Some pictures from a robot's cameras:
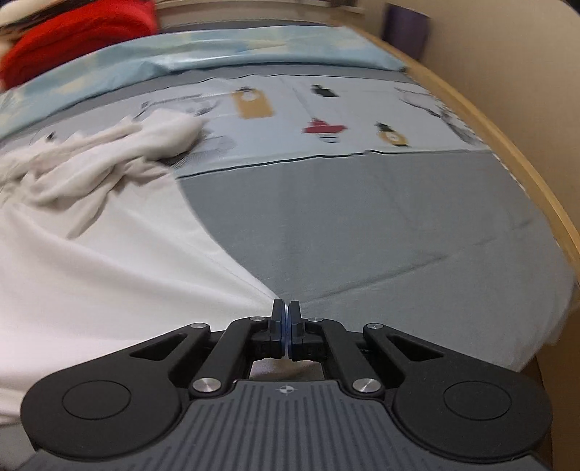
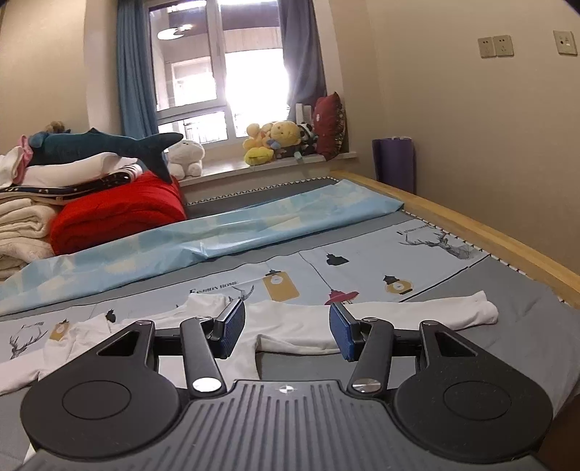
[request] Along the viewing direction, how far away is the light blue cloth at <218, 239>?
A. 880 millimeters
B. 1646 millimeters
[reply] A
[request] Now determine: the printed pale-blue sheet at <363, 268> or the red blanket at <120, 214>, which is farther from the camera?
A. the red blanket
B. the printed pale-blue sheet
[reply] A
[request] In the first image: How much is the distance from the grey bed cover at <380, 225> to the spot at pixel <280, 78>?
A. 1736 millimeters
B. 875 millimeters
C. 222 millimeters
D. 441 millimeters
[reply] D
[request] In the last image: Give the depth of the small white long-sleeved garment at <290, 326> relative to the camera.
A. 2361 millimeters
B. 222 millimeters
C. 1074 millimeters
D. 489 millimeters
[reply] D
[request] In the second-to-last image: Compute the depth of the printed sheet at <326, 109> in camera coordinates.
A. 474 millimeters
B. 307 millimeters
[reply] A
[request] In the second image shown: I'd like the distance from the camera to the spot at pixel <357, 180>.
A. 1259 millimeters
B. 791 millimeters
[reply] A
